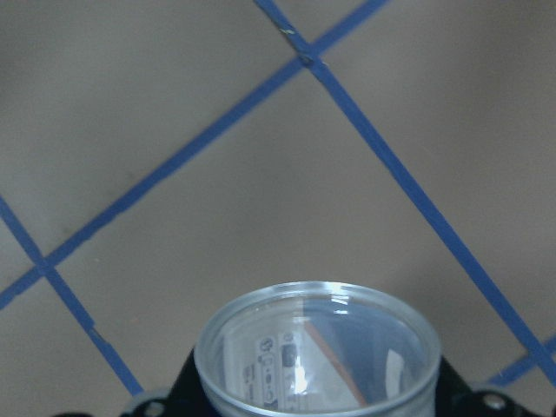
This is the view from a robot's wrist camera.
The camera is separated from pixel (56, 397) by 0.290 m.
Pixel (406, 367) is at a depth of 0.138 m.
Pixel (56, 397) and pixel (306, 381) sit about 0.231 m from each other.
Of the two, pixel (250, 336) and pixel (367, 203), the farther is pixel (367, 203).
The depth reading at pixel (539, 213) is 0.262 m.
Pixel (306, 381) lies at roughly 0.153 m from the camera.
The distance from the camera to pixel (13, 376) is 0.293 m.
